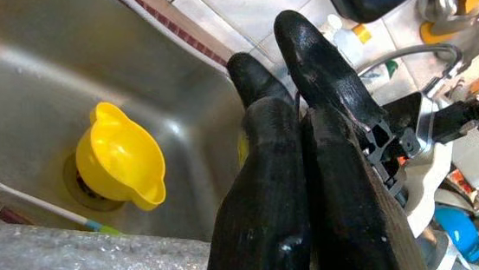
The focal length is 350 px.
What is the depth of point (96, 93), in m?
0.500
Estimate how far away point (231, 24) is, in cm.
62.6
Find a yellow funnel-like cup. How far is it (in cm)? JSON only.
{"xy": [119, 159], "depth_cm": 44.5}
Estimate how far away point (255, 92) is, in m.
0.160
